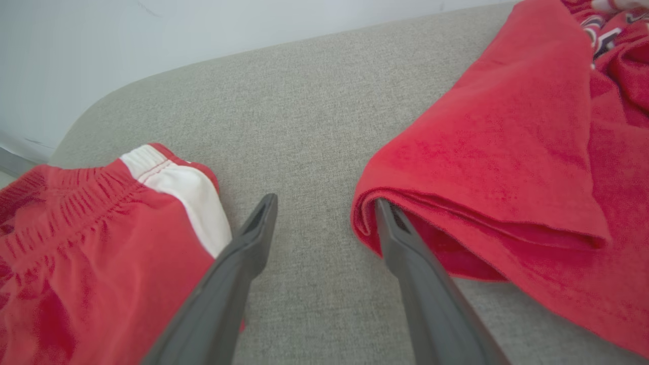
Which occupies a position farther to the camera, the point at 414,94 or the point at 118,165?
the point at 414,94

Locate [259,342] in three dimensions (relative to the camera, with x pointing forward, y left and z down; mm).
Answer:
(110, 29, 76)

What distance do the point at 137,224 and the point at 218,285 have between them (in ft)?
0.22

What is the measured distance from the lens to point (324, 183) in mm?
146

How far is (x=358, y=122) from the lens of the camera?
0.545 ft

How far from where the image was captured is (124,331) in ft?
0.27

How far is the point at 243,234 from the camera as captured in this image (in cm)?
8.0

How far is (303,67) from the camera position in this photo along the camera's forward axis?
0.22m

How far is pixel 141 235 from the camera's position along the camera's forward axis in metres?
0.10

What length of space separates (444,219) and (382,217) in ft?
0.08

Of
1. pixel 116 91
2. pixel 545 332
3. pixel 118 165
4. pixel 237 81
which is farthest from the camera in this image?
pixel 116 91

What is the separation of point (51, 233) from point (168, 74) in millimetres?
251

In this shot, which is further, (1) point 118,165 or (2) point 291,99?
(2) point 291,99

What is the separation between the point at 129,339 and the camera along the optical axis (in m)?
0.08

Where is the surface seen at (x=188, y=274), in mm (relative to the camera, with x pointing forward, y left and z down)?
(96, 53, 39)

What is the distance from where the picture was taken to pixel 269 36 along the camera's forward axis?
40.6cm

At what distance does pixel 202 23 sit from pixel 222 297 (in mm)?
450

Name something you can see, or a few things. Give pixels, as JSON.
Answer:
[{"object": "garment", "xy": [507, 152]}]
